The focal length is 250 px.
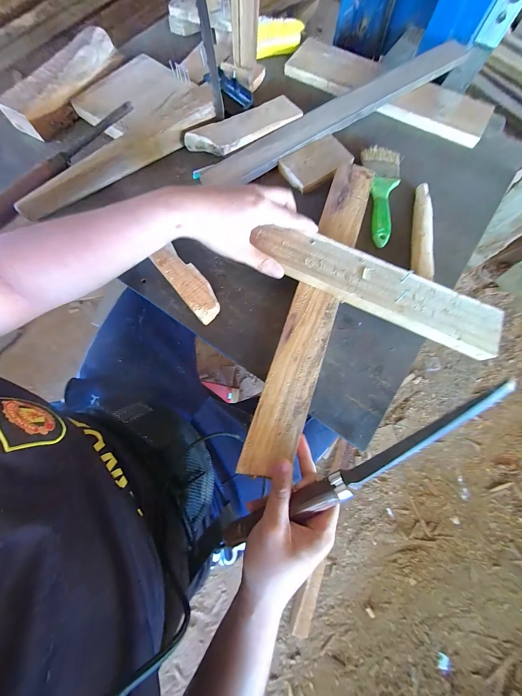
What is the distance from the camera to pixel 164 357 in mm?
510

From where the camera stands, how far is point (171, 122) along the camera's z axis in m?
0.398

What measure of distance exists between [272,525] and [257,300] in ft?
0.884

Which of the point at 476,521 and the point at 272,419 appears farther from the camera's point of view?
the point at 476,521

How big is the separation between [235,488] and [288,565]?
0.206m

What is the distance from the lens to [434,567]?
862 mm

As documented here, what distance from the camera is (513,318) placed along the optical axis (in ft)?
3.645

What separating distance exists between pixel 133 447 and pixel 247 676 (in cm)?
24.4

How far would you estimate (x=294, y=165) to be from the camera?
40.6 centimetres

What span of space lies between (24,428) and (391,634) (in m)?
1.246

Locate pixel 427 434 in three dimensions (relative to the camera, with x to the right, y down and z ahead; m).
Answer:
(0.147, 0.076, 0.217)

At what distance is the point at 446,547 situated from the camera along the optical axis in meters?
0.885

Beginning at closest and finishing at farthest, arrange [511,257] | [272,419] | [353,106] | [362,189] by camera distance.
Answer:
[272,419] → [362,189] → [353,106] → [511,257]

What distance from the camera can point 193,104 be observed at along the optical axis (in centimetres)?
40.1

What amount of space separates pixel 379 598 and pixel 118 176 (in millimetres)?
1381

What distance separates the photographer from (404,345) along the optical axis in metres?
0.339

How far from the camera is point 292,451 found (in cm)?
27.7

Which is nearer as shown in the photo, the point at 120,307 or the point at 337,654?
the point at 120,307

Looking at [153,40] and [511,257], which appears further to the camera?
[511,257]

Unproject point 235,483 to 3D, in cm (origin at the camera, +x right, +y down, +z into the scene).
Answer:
(-4.3, 23.2, 42.2)

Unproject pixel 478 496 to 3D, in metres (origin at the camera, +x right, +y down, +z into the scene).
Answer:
(0.830, 0.565, 0.937)

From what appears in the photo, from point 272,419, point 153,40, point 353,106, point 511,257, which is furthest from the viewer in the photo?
point 511,257

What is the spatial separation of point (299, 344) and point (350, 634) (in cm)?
110.3
